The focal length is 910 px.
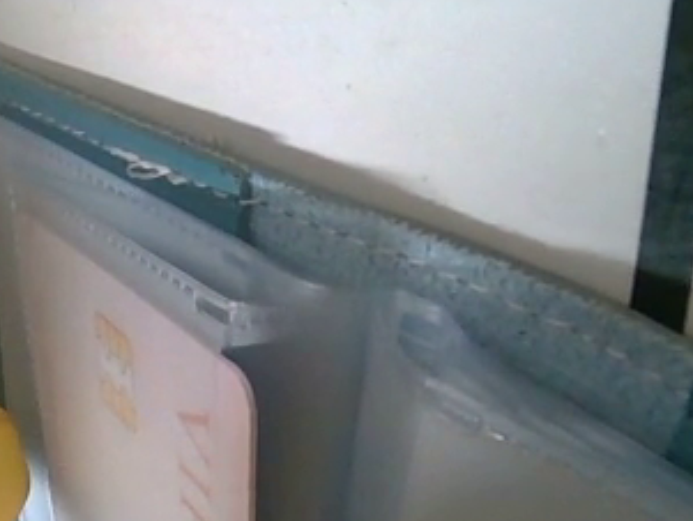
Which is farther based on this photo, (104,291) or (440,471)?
(104,291)

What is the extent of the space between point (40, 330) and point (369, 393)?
0.179ft

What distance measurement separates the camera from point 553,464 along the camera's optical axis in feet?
0.22

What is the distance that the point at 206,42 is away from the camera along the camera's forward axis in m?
0.09

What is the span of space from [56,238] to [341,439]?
0.04 metres

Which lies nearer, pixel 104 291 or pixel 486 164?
pixel 486 164

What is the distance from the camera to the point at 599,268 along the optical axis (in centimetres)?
6.8

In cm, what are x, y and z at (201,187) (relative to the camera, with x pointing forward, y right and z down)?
(8.8, -1.4, -0.7)

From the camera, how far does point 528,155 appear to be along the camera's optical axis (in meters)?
0.07

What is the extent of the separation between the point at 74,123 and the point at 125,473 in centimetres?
4.0

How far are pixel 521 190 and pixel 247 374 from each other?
0.03 m

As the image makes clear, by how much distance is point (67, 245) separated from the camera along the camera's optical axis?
0.10 meters

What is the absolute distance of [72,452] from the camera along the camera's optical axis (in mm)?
112

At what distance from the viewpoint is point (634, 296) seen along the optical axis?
67mm

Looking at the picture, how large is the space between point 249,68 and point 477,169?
0.084 feet

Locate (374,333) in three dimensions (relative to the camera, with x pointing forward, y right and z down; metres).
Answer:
(0.076, 0.002, 0.006)

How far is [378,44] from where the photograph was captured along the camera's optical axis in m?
0.08

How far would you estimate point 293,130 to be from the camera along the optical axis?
8.4 centimetres

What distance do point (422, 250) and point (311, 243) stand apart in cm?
1.1

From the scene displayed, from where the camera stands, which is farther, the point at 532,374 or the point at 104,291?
the point at 104,291

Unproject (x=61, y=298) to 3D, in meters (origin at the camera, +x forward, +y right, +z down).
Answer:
(0.105, -0.034, 0.004)
